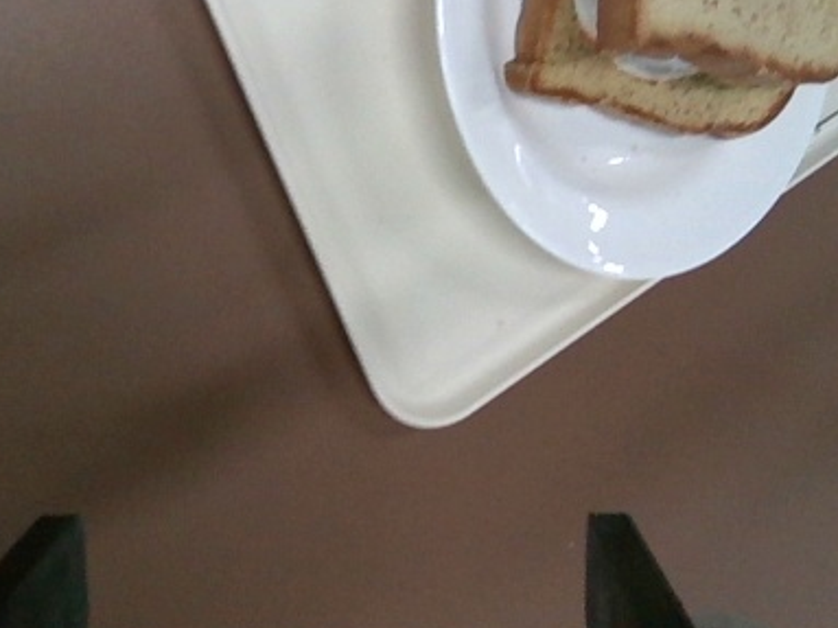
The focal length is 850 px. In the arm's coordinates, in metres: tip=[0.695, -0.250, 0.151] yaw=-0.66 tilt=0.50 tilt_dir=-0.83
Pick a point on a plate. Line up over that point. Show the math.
Plate: at (626, 200)
Spot straight below the gripper: (153, 323)
Offset right in the picture ~ 0.216 m
Offset up in the picture ~ 0.026 m
Picture right, in the arm's axes = (cos(yaw), sin(yaw)) = (cos(-0.66), sin(-0.66)) = (0.790, -0.613)
Picture up, in the arm's axes = (-sin(yaw), cos(yaw)) = (0.613, 0.790)
Move = offset right * picture right + offset up * picture up = 0.216 * (0.790, -0.613) + 0.026 * (0.613, 0.790) = (0.187, -0.112) m
New position = tip + move = (0.695, -0.250) + (0.187, -0.112) = (0.882, -0.362) m
Distance to move = sqrt(0.187**2 + (-0.112)**2) = 0.218 m
Lined up before the move (within 0.02 m)? 0.218 >= 0.02, so no
